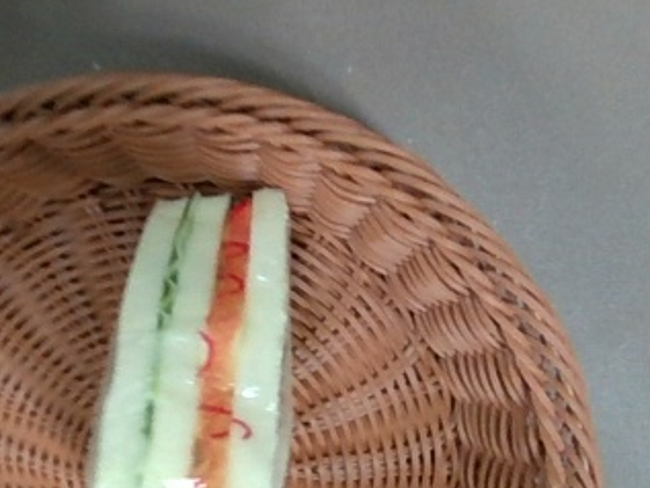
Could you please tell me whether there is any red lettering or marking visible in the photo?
Yes, there are red markings on the clear wrapper.
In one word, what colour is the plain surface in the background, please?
Gray
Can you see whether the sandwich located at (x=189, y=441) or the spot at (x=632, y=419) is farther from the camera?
the spot at (x=632, y=419)
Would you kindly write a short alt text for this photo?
A wrapped sandwich with green and orange-red fillings lies in a round brown woven basket.
